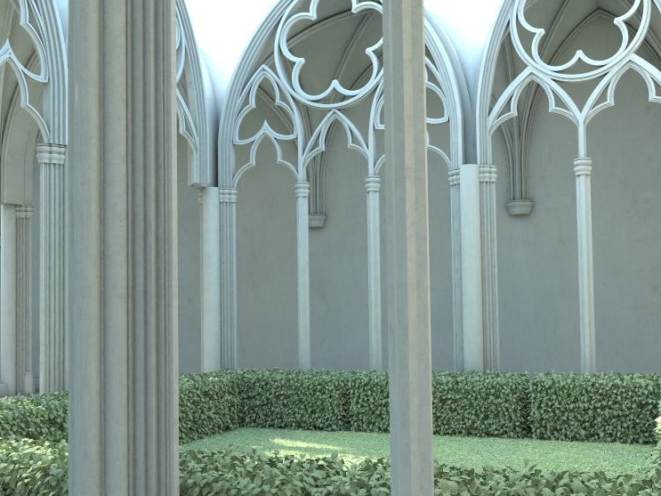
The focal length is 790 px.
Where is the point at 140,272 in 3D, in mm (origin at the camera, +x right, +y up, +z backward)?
(-1005, -129, -4212)

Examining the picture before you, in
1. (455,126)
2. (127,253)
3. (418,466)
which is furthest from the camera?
(455,126)

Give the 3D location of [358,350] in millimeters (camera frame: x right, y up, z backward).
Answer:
(627, -2252, -17264)

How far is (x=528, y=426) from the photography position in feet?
36.1

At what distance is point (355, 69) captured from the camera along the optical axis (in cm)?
1732

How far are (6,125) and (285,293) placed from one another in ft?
22.0

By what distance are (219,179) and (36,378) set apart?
9997mm

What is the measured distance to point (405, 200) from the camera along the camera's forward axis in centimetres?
368

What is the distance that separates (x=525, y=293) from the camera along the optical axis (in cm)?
1591

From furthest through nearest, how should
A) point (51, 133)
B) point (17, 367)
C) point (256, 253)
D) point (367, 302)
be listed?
point (256, 253)
point (367, 302)
point (17, 367)
point (51, 133)

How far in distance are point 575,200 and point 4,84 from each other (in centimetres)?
1119

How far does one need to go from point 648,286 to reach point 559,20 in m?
5.32

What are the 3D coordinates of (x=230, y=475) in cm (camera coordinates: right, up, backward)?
(-56, -129, -445)

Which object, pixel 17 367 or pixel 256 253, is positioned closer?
pixel 17 367

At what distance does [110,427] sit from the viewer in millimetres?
4096

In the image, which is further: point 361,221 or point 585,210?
point 361,221

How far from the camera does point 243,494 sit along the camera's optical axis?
4417 mm

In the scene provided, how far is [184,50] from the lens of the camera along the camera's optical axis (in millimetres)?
13206

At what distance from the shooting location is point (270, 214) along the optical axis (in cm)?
1840

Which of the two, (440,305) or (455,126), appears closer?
(455,126)

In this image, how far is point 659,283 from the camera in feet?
48.9

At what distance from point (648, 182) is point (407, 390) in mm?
13018

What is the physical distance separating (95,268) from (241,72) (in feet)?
34.0
